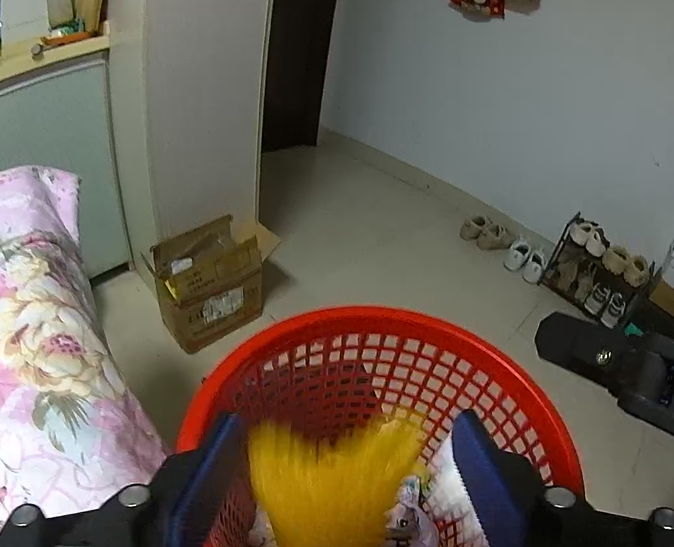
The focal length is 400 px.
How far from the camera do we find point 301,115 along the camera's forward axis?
219.7cm

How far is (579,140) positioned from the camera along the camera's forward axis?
4.489 ft

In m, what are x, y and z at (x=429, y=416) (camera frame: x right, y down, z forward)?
(0.067, 0.102, 0.270)

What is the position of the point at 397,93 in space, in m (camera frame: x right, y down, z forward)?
(0.303, -0.935, 1.907)

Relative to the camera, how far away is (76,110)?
823 millimetres

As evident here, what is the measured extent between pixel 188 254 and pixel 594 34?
65.24 inches

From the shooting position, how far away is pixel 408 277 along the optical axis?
140.1cm

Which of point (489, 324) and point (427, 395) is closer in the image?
point (427, 395)

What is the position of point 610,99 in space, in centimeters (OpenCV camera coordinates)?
(105.4, -71.9, 119.7)

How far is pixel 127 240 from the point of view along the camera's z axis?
1.167m

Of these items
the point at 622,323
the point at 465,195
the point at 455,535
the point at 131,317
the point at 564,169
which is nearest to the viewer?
the point at 455,535

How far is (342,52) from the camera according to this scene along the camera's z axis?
2.005 m

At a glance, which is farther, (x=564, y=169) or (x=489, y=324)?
(x=564, y=169)

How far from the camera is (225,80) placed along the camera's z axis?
0.843m

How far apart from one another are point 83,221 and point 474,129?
1620 mm

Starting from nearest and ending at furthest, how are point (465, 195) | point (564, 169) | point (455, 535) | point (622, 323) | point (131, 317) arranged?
point (455, 535) → point (131, 317) → point (622, 323) → point (564, 169) → point (465, 195)

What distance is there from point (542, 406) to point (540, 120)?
1.634 meters

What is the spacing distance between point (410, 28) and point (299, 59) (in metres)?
0.616

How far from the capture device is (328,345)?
242mm

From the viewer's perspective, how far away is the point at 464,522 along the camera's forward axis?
0.732 feet

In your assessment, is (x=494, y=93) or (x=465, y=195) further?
(x=465, y=195)

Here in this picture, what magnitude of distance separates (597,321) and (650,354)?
1.593 m

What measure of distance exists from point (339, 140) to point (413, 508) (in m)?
2.281
